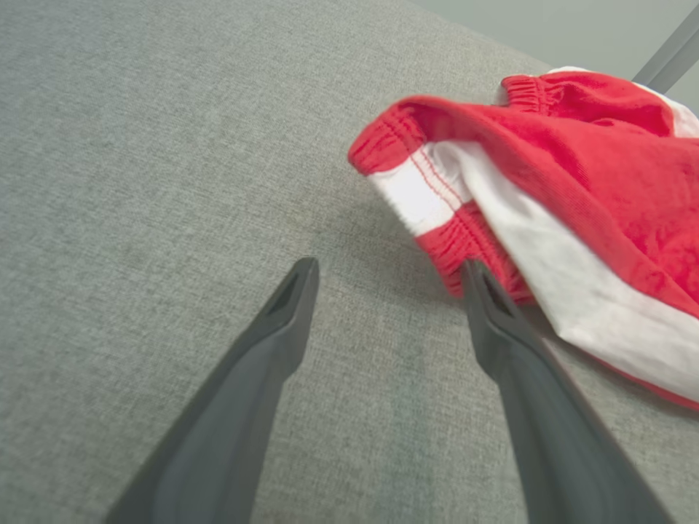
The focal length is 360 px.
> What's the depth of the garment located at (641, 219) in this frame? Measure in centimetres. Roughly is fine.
I'd say 13cm.
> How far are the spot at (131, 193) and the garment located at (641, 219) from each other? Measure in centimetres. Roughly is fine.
Around 19cm, point to point.
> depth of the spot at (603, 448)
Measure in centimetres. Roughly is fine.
Roughly 5cm.
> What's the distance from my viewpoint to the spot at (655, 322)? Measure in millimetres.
Around 116mm.
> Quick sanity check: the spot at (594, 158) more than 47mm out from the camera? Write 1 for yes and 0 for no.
1
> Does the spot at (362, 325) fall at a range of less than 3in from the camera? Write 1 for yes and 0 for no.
0
